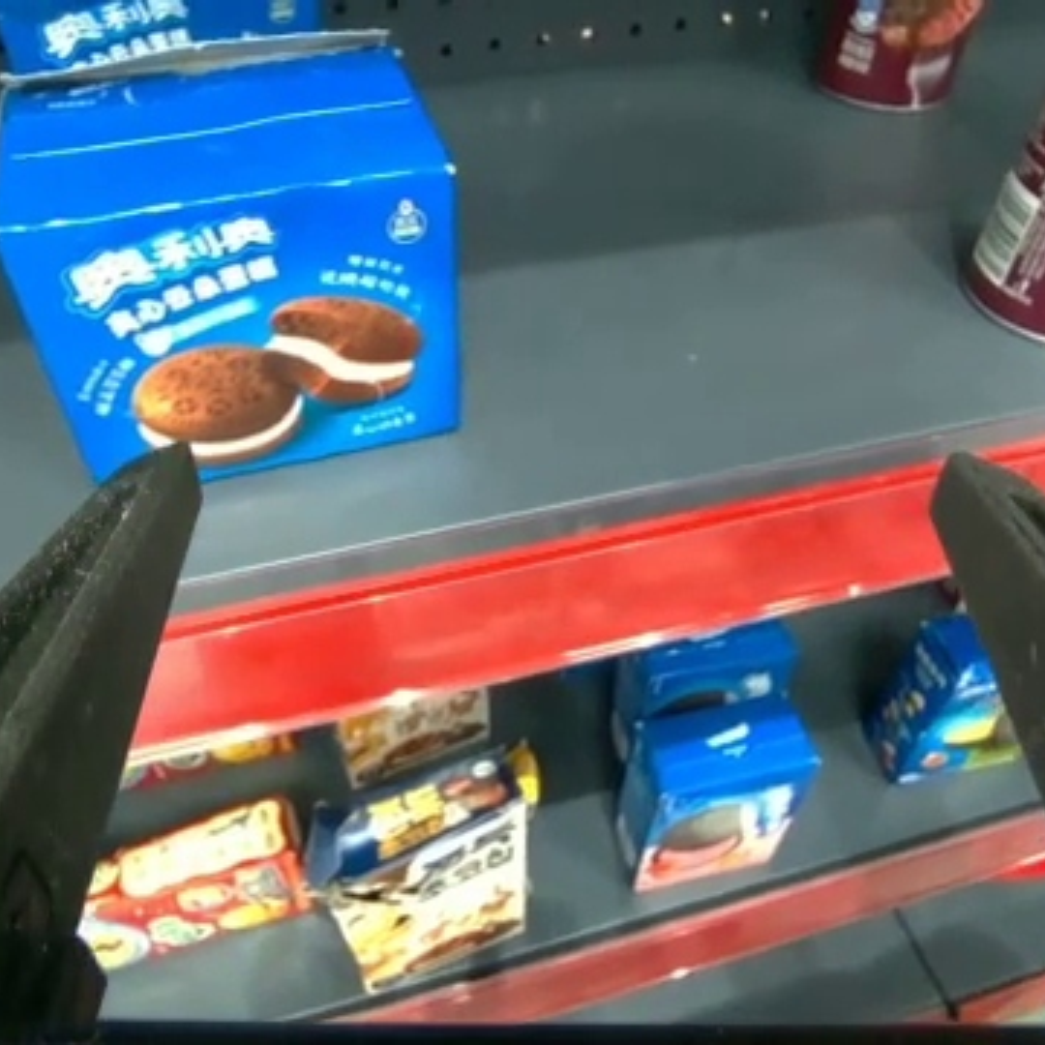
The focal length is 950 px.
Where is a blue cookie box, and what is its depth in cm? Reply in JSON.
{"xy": [242, 184], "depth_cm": 22.7}
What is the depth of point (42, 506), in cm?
27.8
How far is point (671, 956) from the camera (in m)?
0.618
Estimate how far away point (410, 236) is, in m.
0.244
